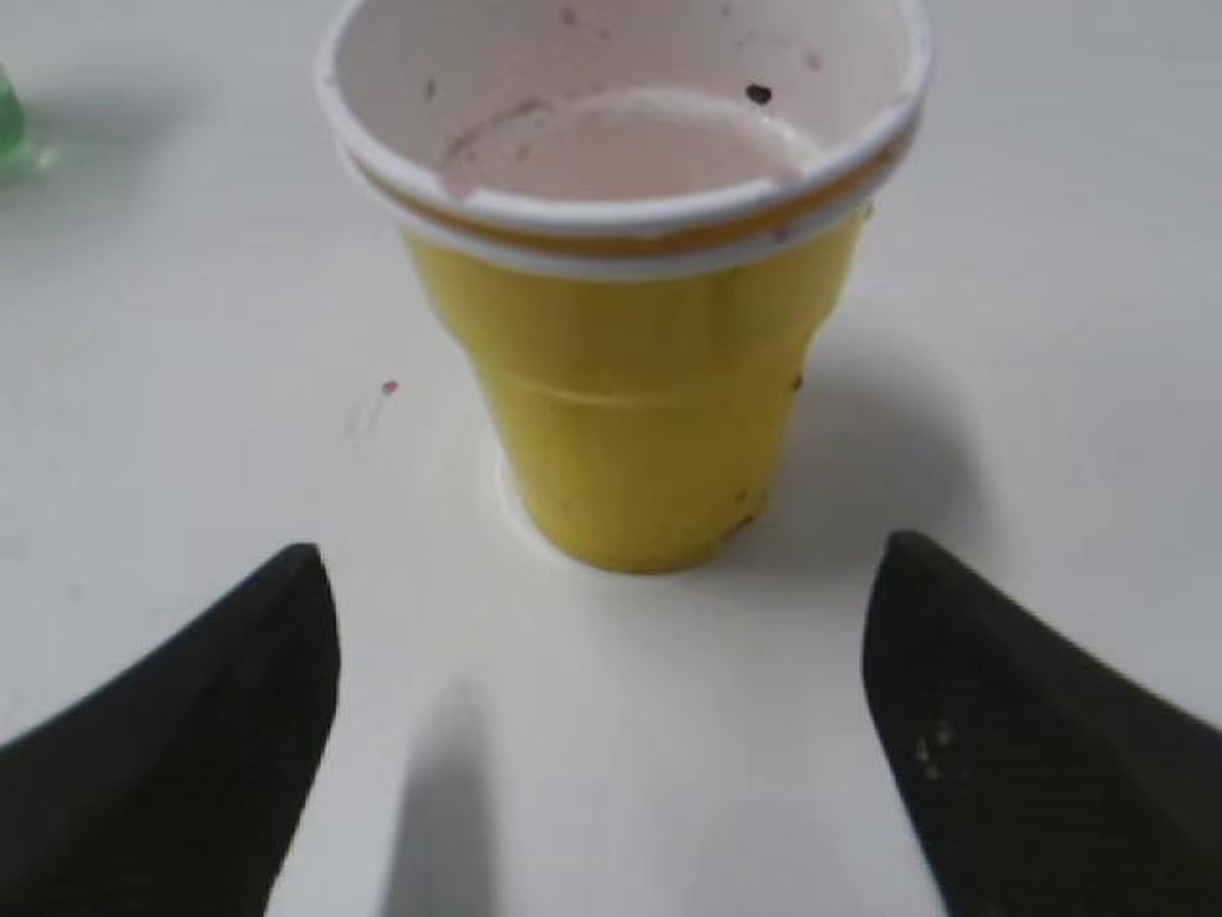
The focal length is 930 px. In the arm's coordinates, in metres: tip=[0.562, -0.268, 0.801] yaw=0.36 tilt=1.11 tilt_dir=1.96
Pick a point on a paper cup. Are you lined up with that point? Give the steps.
Paper cup: at (627, 285)
Going straight down, the gripper lands at: (617, 715)
Offset right in the picture ≈ 0.005 m
Offset up in the picture ≈ 0.016 m
Picture right, in the arm's axes = (cos(yaw), sin(yaw)) = (cos(0.36), sin(0.36)) = (0.936, 0.352)
Picture up, in the arm's axes = (-sin(yaw), cos(yaw)) = (-0.352, 0.936)
Move = offset right × picture right + offset up × picture up = 0.005 × (0.936, 0.352) + 0.016 × (-0.352, 0.936) = (-0.001, 0.017) m
Target = tip + move = (0.562, -0.268) + (-0.001, 0.017) = (0.561, -0.251) m
Length of the move = √((-0.001)² + 0.017²) = 0.017 m
Lined up (within 0.02 m)? 0.017 < 0.02, so yes
